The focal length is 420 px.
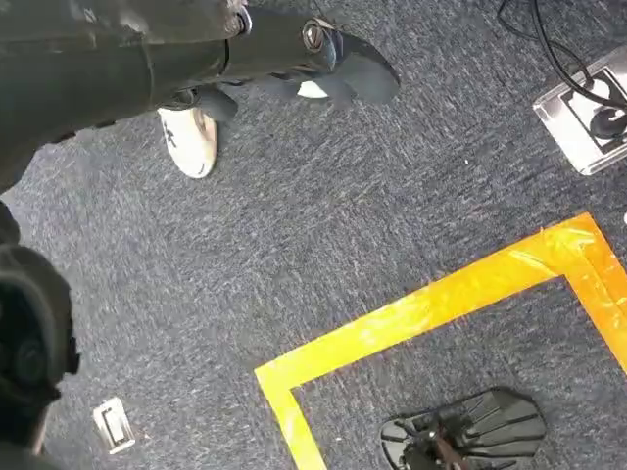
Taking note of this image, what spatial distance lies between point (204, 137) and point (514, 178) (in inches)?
20.52

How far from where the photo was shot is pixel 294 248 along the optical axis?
0.734 meters

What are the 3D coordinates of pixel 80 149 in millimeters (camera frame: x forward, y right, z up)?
(989, -565, 208)

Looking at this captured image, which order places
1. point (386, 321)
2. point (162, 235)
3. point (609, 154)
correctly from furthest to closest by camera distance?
point (162, 235) > point (386, 321) > point (609, 154)

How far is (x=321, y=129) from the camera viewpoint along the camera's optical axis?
692mm

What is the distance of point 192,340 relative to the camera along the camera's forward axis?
867 millimetres

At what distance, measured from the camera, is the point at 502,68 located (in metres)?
0.571

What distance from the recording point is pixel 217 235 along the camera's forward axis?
0.811 m

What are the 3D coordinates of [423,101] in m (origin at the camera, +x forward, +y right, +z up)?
(0.617, 0.159, 0.195)

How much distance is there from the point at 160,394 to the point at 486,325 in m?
0.715

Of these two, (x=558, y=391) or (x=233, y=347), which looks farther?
(x=233, y=347)

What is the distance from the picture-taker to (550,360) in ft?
1.845

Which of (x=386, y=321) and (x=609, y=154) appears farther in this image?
(x=386, y=321)

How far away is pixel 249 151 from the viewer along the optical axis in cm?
75.9

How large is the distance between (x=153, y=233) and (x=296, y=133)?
1.318 ft

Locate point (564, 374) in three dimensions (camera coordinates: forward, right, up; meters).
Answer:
(0.555, 0.326, -0.182)

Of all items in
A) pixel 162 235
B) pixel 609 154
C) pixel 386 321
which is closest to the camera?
pixel 609 154

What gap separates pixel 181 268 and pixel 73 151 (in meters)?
0.443

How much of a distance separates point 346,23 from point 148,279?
0.651 meters

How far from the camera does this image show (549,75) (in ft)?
1.799

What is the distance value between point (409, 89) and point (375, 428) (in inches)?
21.18

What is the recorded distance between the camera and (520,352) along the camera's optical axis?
0.578 metres

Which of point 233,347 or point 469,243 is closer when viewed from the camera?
point 469,243
